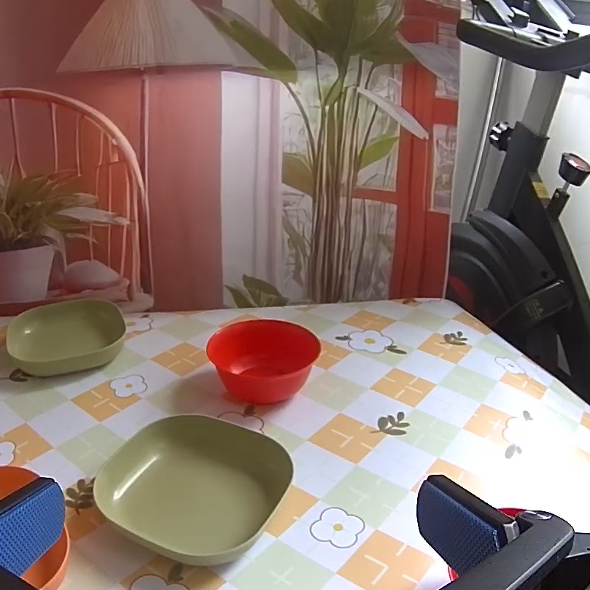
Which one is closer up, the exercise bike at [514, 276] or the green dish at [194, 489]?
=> the green dish
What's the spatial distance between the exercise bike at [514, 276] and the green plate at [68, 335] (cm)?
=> ~73.0 cm
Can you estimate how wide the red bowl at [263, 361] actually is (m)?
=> ~0.109 m
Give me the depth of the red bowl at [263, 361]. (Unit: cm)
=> ~61.3 cm
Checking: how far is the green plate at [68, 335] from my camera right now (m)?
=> ~0.688 m
